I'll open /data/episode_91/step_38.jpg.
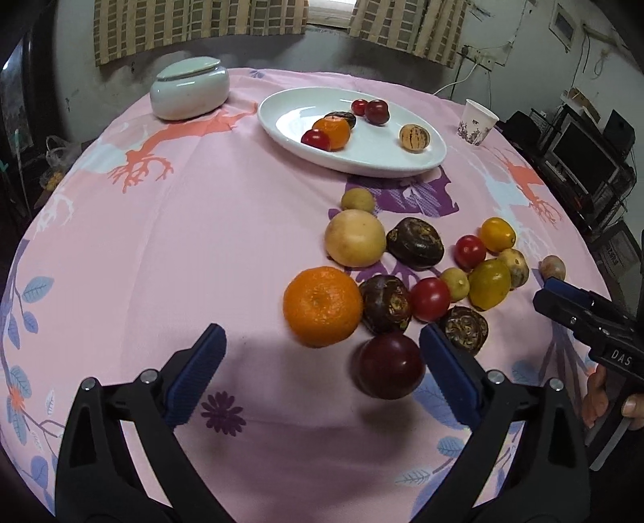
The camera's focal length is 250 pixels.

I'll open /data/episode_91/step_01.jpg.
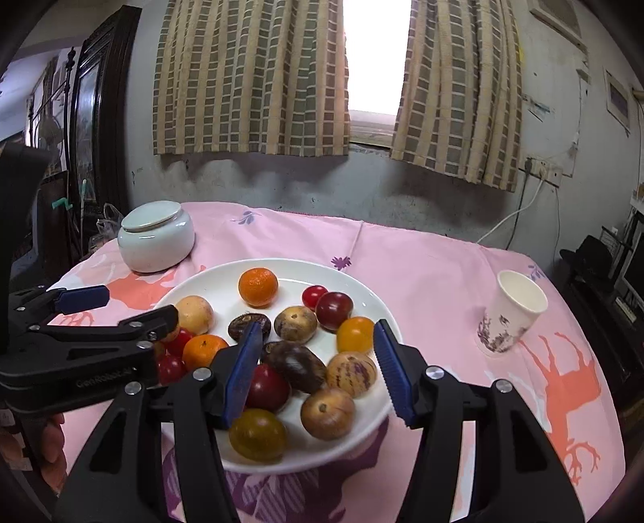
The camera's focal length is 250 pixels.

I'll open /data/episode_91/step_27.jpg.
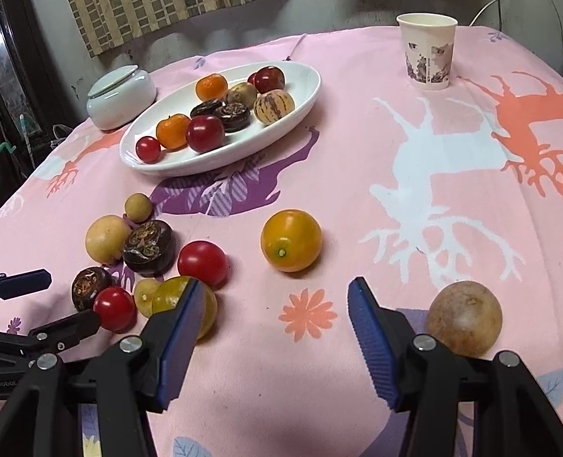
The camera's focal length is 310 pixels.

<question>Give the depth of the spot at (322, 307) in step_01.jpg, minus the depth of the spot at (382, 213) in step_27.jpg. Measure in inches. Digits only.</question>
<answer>1.6</answer>
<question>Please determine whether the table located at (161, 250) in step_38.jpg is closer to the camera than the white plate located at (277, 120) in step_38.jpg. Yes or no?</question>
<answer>Yes.</answer>
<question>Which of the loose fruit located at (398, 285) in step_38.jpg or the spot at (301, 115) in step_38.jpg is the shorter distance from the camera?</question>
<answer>loose fruit located at (398, 285) in step_38.jpg</answer>
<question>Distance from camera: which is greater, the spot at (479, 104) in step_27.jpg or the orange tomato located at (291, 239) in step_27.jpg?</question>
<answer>spot at (479, 104) in step_27.jpg</answer>
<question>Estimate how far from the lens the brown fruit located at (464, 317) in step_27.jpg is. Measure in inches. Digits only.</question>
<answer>4.6</answer>
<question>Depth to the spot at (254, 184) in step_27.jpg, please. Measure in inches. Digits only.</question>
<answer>10.2</answer>
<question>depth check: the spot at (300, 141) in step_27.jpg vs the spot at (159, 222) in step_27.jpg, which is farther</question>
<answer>spot at (300, 141) in step_27.jpg</answer>
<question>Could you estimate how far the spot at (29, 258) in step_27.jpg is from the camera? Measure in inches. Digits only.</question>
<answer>10.8</answer>
